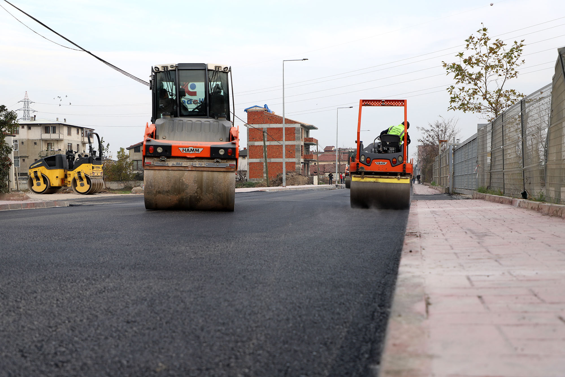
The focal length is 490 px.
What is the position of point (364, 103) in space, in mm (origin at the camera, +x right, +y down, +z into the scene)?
(2158, -2244, 12969)

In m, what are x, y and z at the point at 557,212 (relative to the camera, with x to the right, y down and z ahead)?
(4.32, 0.38, 7.73)

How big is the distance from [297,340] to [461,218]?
6727 mm

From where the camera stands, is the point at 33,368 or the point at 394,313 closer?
the point at 33,368

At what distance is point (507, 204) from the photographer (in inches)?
441

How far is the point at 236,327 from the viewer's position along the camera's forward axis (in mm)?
2711

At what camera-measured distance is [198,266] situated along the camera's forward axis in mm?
4387

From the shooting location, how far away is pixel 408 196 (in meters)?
11.6

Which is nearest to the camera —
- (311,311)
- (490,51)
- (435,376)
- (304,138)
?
(435,376)

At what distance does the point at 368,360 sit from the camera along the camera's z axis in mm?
2258

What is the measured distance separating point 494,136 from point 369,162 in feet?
14.7

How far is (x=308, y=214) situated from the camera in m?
9.93

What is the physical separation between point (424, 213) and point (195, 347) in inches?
333

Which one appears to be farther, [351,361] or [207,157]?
[207,157]

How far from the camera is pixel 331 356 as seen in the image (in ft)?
7.57

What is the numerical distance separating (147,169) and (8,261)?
521 cm

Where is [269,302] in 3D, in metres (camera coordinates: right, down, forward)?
(-0.09, 0.75, 3.23)

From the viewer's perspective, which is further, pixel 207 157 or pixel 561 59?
pixel 207 157

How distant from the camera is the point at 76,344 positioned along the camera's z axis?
2480 millimetres

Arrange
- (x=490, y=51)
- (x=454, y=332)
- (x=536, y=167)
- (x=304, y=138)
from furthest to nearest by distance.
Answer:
(x=304, y=138)
(x=490, y=51)
(x=536, y=167)
(x=454, y=332)

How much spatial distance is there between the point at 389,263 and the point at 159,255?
229 centimetres

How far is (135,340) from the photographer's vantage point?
2.51m

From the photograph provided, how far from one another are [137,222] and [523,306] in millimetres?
6324
